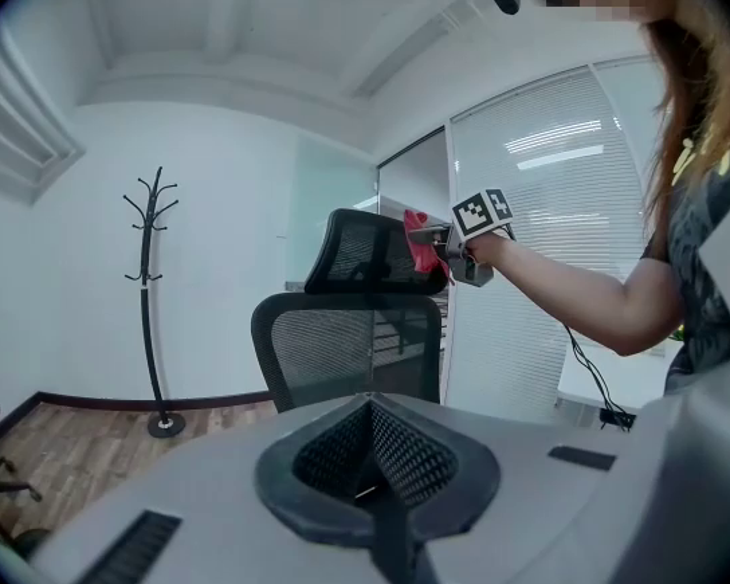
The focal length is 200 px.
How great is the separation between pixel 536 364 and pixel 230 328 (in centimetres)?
206.5

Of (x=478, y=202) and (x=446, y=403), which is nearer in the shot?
(x=478, y=202)

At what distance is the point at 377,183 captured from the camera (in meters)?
2.047

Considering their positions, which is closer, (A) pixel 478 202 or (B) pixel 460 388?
(A) pixel 478 202

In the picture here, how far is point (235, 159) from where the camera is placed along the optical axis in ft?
4.300

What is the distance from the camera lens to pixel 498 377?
105.2 centimetres

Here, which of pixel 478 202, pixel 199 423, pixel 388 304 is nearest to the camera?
pixel 478 202

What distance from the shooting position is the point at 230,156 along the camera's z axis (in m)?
1.284

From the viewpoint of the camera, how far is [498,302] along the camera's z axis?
1.081m

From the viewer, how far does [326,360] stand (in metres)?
0.420

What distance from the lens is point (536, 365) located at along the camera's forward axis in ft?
2.890

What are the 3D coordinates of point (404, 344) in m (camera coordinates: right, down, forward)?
(0.108, 0.143, 0.538)

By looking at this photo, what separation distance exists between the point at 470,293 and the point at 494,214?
3.583 feet

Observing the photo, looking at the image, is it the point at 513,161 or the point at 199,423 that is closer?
the point at 513,161

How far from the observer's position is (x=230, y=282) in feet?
4.573

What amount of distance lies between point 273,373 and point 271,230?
4.835ft

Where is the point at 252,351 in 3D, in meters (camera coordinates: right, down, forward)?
(-0.926, 0.490, 1.522)

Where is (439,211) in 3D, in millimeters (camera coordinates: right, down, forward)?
(576, -624, 1453)

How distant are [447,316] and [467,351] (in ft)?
0.915

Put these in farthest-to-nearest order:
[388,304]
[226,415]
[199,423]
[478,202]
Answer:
[226,415] > [199,423] > [388,304] > [478,202]

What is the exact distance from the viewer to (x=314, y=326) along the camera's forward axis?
0.414 metres

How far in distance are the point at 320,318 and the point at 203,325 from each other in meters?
1.441

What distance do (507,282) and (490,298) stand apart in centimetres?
14.4
